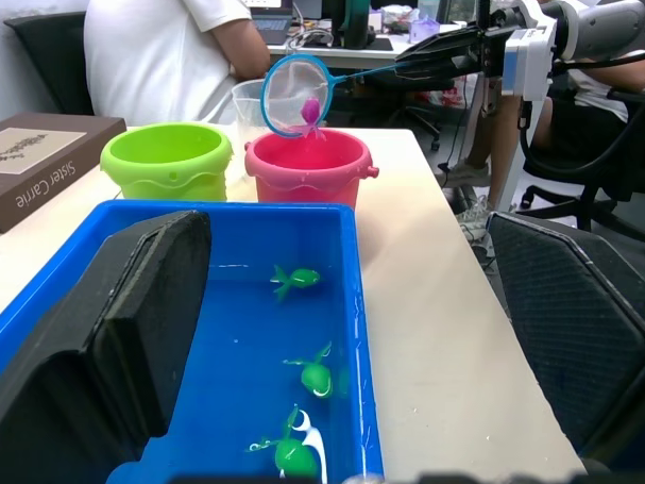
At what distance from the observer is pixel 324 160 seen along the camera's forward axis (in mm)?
413

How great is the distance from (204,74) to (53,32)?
30.9cm

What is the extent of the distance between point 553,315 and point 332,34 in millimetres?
1273

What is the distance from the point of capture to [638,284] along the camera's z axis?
2.46 inches

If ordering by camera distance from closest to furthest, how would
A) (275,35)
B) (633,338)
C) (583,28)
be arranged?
(633,338) < (583,28) < (275,35)

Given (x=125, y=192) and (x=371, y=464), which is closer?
(x=371, y=464)

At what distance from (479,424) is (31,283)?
0.283 metres

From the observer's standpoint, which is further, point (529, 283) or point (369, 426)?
point (369, 426)

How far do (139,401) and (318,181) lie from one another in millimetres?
283

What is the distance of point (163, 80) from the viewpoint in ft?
2.856

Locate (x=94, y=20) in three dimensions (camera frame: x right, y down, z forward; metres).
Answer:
(-0.467, -0.452, 0.839)

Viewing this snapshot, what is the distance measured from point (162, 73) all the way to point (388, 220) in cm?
67.5

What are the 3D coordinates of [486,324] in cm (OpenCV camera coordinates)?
(12.6, 6.4, 32.0)

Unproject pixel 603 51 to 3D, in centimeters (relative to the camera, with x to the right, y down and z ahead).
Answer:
(23.0, -15.6, 33.9)

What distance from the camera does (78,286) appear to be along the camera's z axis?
0.202 ft

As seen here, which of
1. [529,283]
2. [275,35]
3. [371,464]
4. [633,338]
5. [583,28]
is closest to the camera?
[633,338]

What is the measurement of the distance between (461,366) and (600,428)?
233 millimetres

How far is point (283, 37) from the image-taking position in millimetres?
1190

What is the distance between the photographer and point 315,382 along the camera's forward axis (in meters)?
0.245

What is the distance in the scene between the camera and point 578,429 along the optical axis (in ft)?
0.225

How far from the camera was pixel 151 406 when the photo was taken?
0.065 metres

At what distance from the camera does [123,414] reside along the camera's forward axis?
0.202 feet

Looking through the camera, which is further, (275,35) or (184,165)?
(275,35)
